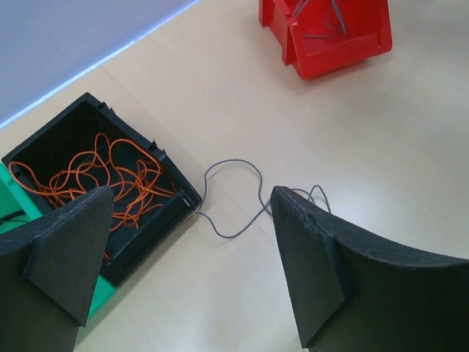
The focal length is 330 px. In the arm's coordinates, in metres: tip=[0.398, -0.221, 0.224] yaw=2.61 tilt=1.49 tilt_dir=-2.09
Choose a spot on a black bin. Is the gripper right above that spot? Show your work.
Black bin: pixel (153, 231)
Spot straight below the gripper: (235, 289)
Error right in the picture: about -0.074 m
Error up in the picture: about 0.049 m
Picture right, in the arm's axes = (cos(yaw), sin(yaw)) = (cos(2.61), sin(2.61)) = (-0.862, 0.507)
Picture up, in the arm's axes = (-sin(yaw), cos(yaw)) = (-0.507, -0.862)
Move = error right * picture right + error up * picture up = -0.074 * (-0.862, 0.507) + 0.049 * (-0.507, -0.862) = (0.039, -0.080) m
Target = tip + move = (0.398, -0.221) + (0.039, -0.080) = (0.437, -0.301) m
Distance to move = sqrt(0.039^2 + (-0.080)^2) = 0.089 m
Lined up (within 0.02 m)? 0.089 >= 0.02, so no
